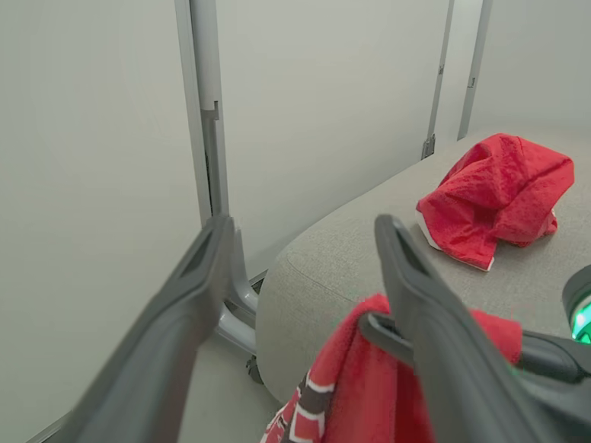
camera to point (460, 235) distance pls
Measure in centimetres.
44.2

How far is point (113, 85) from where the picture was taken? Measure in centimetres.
50.4

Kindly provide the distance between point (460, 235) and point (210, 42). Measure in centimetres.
48.3

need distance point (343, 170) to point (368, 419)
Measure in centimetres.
95.3

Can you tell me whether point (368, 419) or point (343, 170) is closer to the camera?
point (368, 419)

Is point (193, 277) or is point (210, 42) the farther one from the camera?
point (210, 42)

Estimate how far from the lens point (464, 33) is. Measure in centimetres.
129.7

